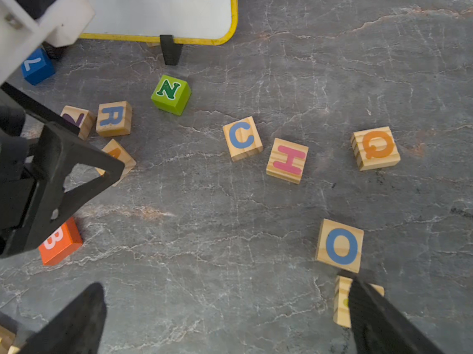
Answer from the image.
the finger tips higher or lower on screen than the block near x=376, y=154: lower
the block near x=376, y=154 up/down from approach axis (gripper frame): down: 3 centimetres
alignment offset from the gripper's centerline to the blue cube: left: 21 centimetres / up: 1 centimetre
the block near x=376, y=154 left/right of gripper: right
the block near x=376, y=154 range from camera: 24 centimetres
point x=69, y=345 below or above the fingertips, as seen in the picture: below
